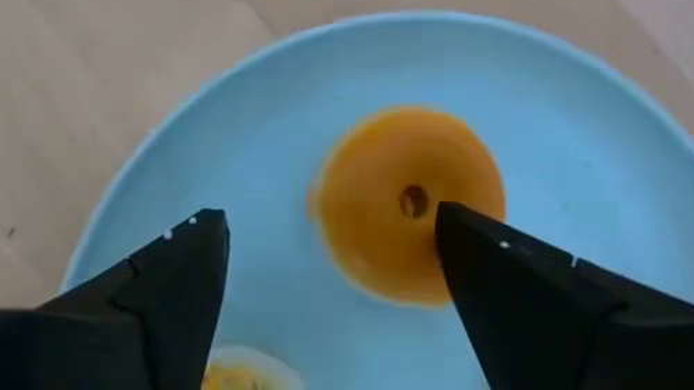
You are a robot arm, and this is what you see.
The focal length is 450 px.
> Hey, is the hand aimed at the orange donut seen at (408, 203) to within about 8 mm? True or false?
false
> Approach-axis distance from fingertips to the orange donut seen at (408, 203), please. Use millimeters.
Something like 5 mm.
